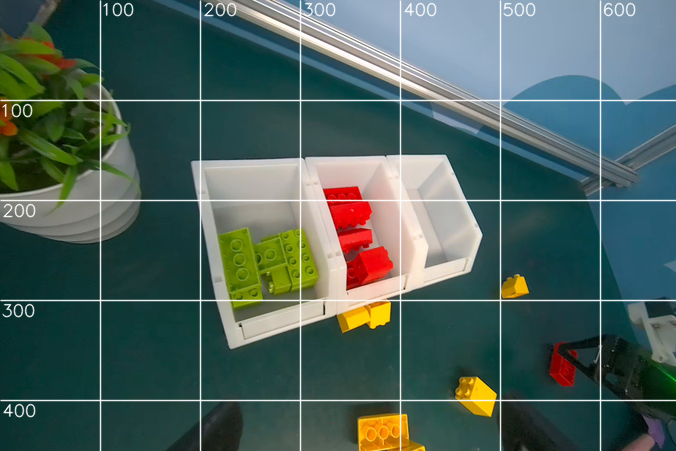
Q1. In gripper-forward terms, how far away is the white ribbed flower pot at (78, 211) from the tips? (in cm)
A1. 14.9

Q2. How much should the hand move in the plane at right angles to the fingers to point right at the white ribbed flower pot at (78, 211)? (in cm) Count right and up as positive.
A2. (-23.3, 2.3)

